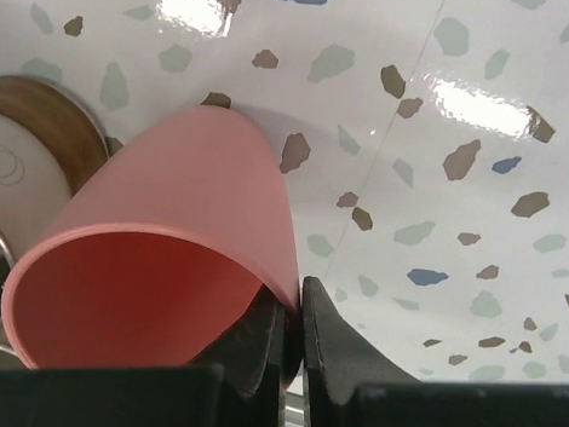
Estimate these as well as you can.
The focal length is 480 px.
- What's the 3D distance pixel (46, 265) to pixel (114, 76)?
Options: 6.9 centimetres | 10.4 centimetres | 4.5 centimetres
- 10.4 centimetres
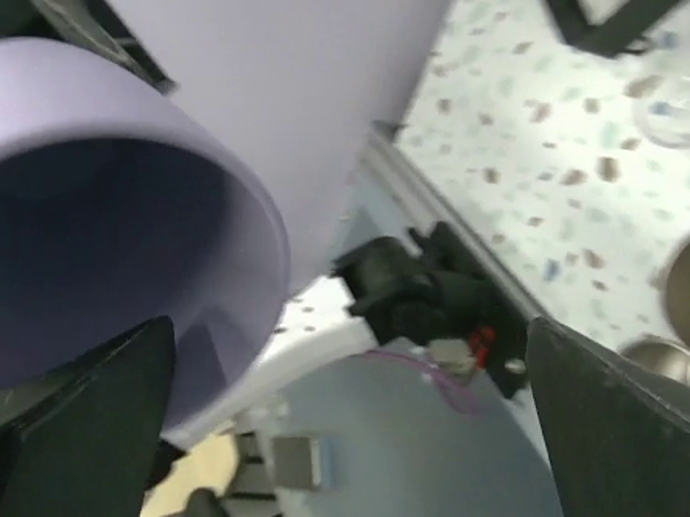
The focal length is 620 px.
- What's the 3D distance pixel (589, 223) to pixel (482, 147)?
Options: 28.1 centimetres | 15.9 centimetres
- 15.9 centimetres
